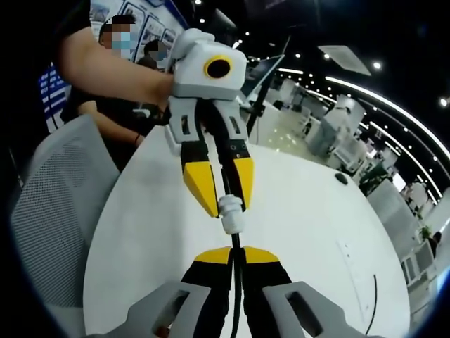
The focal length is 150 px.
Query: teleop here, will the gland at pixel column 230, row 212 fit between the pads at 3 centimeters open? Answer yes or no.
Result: yes
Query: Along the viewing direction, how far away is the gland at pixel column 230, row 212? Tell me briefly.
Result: Maybe 11.4 centimeters.
